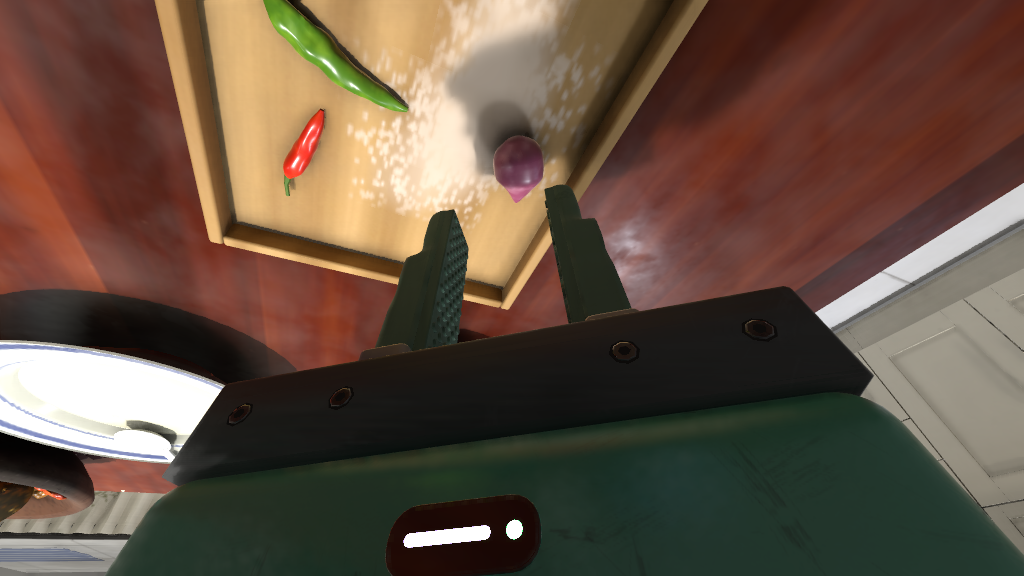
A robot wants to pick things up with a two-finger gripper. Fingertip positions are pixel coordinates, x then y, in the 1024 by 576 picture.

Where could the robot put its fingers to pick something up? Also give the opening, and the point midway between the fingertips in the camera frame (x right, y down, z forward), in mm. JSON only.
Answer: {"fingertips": [[482, 182], [563, 140]], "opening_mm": 46, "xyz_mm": [5, -64, 185]}

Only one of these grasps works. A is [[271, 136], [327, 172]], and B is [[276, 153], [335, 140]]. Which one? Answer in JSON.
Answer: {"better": "A", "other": "slips"}

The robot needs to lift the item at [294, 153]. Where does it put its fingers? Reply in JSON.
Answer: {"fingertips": [[266, 130], [333, 173]]}

